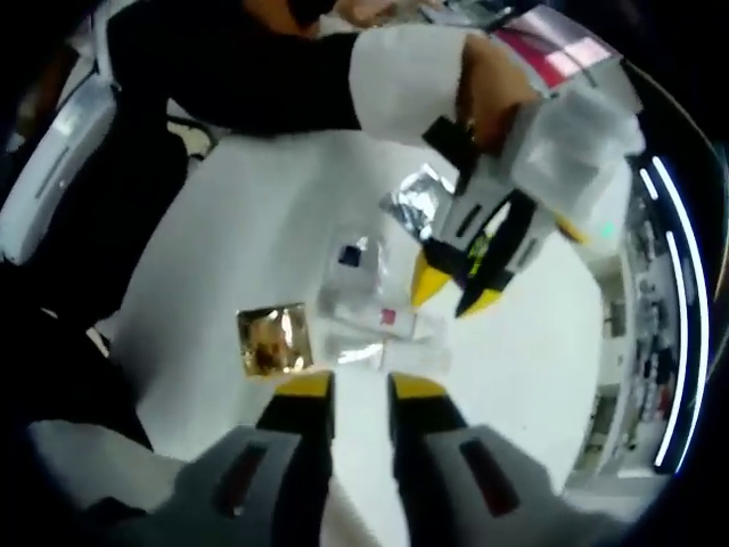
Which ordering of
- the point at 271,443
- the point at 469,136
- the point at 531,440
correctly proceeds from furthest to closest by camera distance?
the point at 531,440, the point at 469,136, the point at 271,443

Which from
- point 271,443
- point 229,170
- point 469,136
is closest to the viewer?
point 271,443

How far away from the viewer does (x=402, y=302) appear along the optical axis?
0.25 metres

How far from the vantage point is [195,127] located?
309mm

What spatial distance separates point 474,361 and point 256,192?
12.81 inches

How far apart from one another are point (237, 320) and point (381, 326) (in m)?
0.13

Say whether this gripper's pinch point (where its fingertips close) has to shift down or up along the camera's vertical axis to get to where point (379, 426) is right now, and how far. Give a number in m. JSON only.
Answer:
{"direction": "down", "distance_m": 0.105}

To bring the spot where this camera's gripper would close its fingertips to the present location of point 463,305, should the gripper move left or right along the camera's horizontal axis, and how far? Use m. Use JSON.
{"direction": "right", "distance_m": 0.075}

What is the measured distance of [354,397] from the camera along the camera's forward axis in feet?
0.68

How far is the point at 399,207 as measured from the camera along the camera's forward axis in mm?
279

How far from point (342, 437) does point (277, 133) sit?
350 mm

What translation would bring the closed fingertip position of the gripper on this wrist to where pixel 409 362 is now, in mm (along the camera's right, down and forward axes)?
(32, 30, 78)

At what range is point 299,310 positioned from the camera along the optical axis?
0.690ft

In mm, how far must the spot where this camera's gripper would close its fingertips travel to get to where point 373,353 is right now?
73

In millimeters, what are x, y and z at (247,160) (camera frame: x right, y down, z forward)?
(-130, -126, 228)

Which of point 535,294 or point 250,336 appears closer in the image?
point 250,336

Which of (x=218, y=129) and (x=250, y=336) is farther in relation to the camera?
(x=218, y=129)

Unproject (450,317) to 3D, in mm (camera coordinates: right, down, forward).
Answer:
(105, 56, 268)

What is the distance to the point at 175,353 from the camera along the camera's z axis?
159 millimetres

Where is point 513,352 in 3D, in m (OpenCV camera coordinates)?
(0.230, 0.125, 0.296)

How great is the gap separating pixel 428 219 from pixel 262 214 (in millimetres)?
197

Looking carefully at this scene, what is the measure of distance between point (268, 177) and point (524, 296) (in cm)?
41.6

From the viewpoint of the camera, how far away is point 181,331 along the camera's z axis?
0.547 ft

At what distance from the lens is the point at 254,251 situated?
21.0 centimetres

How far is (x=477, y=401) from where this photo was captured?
10.01 inches

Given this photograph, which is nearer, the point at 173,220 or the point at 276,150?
the point at 173,220

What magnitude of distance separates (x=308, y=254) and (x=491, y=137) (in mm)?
185
